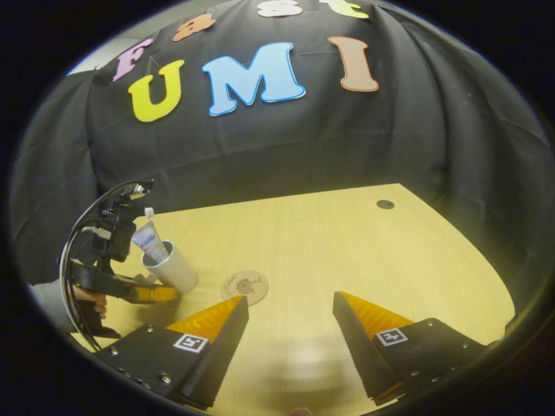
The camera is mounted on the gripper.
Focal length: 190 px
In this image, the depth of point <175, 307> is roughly 25.8 centimetres.
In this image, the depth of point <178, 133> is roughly 60.9 centimetres.
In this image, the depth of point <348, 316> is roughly 10.3 centimetres.
